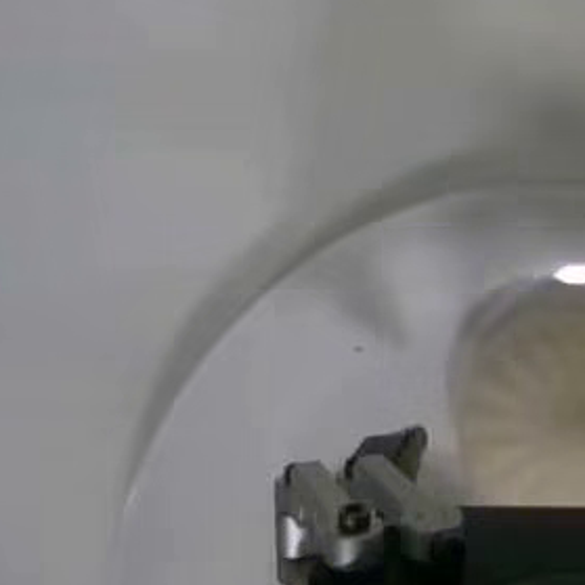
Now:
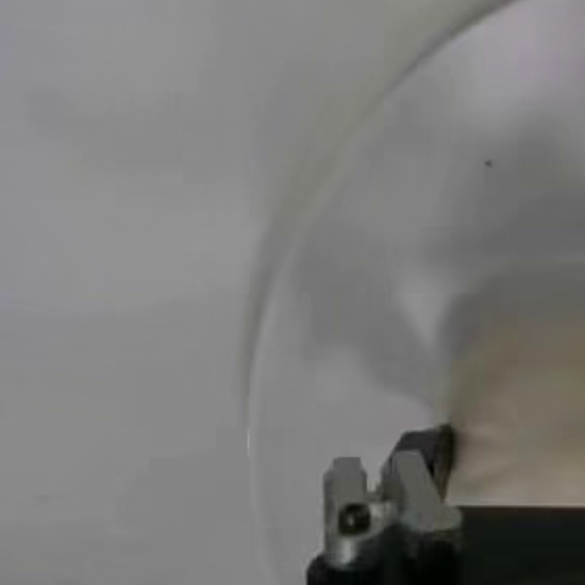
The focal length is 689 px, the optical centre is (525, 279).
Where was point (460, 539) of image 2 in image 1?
on the gripper
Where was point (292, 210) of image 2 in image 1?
[188, 371]
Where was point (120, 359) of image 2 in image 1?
[14, 497]
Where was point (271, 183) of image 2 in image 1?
[171, 345]
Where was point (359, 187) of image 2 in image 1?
[246, 363]
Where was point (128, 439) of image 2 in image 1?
[13, 571]
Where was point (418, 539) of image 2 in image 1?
on the gripper
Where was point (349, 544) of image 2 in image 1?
on the gripper
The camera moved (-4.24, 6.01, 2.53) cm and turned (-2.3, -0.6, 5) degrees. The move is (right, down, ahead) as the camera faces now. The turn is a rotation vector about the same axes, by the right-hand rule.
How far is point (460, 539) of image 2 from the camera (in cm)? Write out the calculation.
Same point in image 1: it moves with the camera, so can't triangulate
Depth ≈ 14.9 cm
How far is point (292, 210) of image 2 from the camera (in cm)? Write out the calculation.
Same point in image 1: (188, 371)
Lens distortion: small
Without the rotation = (188, 371) rotated by (2.3, 0.6, -5) degrees = (207, 371)
Parallax in y = 371 - 210 = 161 px
Pixels from centre = 371 - 279 = 92 px
Depth = (focal length × move down - pixels from centre × move ahead) / parallax = (689 × 6.01 - 92 × 2.53) / 161 = (4140.89 - 232.76) / 161 = 3908.13 / 161 = 24.3 cm
